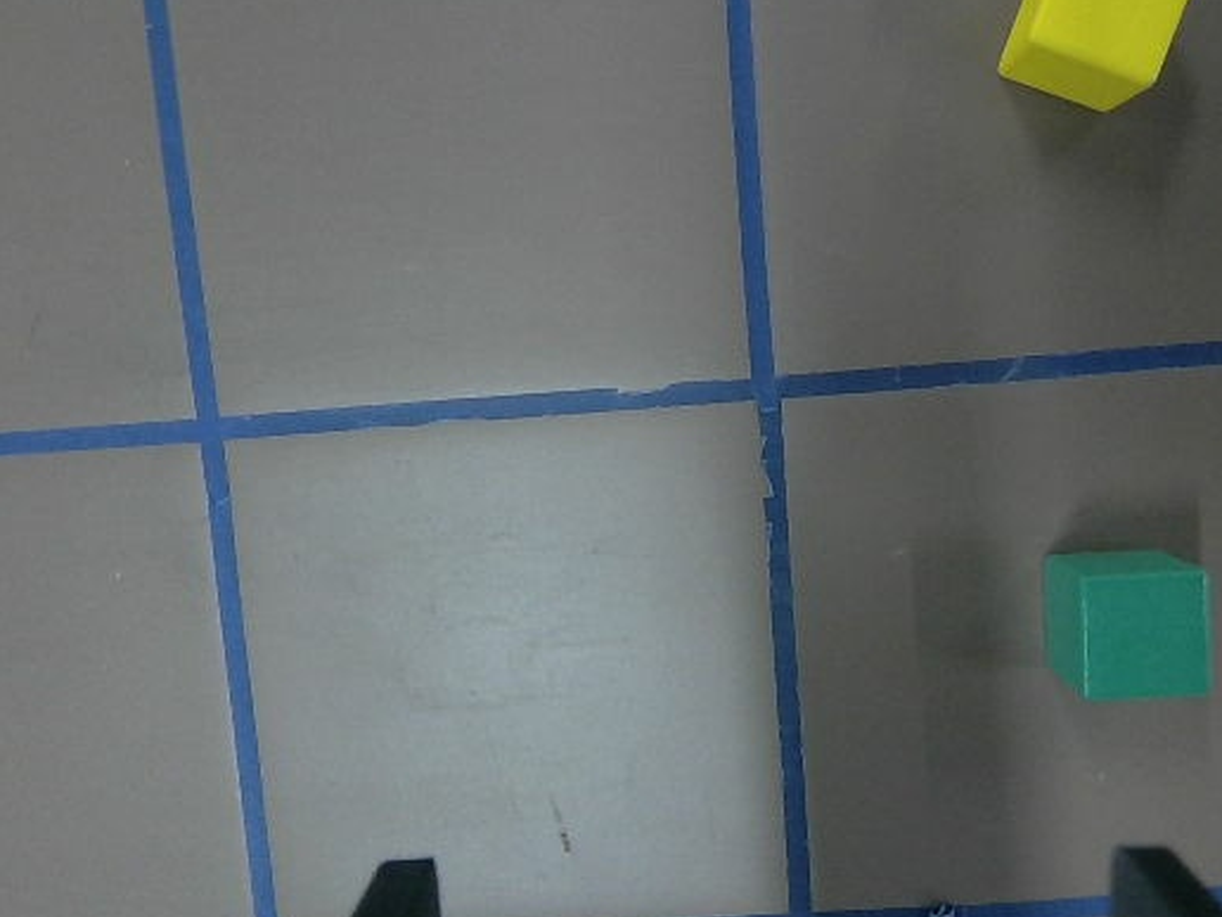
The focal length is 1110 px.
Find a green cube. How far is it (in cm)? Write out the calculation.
Pixel: (1128, 621)
Edge pixels: (1043, 625), (1211, 625)
Apparent size = 1211 - 1043 = 168 px
True size: about 6.7 cm
Distance = focal length * true size / apparent size = 1110 * 6.7 / 168 = 44.3 cm
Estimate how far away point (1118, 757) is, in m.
0.488
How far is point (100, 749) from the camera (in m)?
0.502
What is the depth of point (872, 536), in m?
0.475
